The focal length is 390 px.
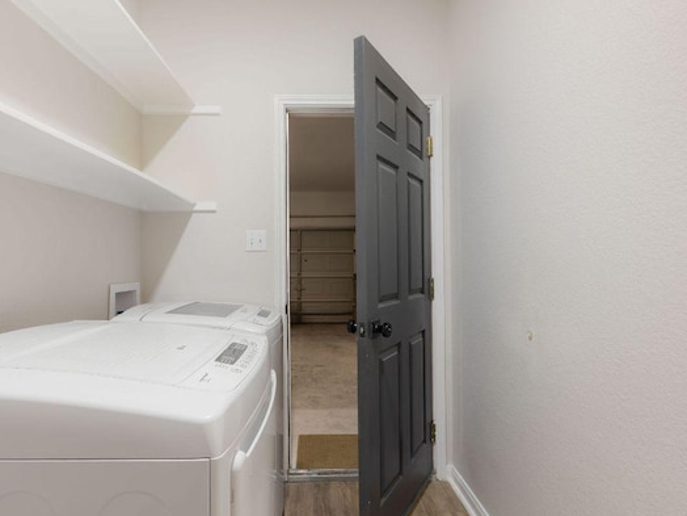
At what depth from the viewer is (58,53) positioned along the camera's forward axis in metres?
1.40

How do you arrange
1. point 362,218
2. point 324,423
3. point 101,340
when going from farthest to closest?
point 324,423 > point 362,218 > point 101,340

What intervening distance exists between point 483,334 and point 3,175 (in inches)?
75.8

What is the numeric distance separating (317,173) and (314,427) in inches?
159

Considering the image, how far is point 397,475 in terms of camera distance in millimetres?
1736

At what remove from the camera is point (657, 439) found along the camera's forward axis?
93 centimetres

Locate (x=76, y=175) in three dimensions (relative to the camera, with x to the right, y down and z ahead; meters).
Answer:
(-0.90, -0.28, 1.26)

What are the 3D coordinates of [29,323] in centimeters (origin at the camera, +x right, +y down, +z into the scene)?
(-105, 22, 124)

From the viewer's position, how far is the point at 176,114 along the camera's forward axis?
211 centimetres

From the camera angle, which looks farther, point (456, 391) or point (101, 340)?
point (456, 391)

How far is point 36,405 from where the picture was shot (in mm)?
645

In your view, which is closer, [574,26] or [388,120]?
[574,26]

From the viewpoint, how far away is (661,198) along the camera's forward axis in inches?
36.3

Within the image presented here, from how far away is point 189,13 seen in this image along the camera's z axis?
210cm

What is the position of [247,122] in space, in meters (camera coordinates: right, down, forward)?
(-0.54, -0.75, 2.13)

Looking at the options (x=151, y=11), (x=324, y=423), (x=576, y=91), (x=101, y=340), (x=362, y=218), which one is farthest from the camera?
(x=324, y=423)

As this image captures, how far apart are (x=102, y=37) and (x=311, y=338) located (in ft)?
17.6

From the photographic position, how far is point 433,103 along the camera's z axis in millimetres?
2214

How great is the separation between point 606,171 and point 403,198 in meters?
0.86

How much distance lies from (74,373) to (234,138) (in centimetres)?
167

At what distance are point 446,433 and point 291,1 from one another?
8.31 feet

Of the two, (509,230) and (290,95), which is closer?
(509,230)

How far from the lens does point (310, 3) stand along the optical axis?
2159 millimetres
